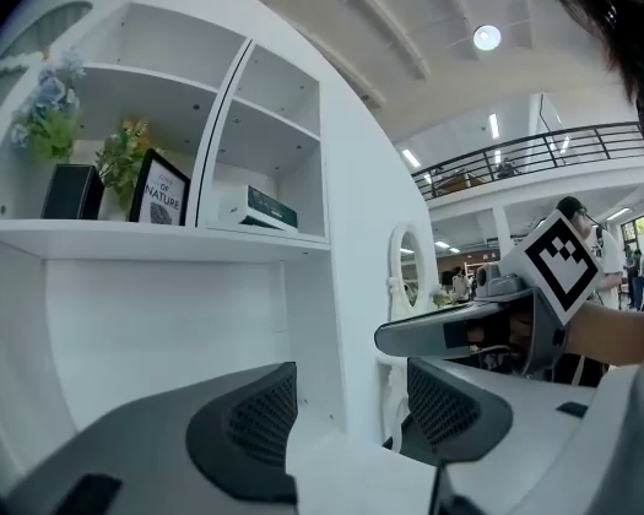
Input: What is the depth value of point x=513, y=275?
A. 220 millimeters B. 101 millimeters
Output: B. 101 millimeters
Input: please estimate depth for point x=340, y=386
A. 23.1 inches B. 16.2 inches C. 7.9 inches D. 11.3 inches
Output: B. 16.2 inches
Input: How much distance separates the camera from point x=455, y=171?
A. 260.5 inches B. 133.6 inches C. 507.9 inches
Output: B. 133.6 inches
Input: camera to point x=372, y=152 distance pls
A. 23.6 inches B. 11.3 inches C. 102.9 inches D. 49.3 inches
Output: D. 49.3 inches
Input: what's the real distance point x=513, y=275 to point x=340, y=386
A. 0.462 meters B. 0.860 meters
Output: A. 0.462 meters
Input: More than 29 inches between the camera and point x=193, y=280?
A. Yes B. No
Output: B. No
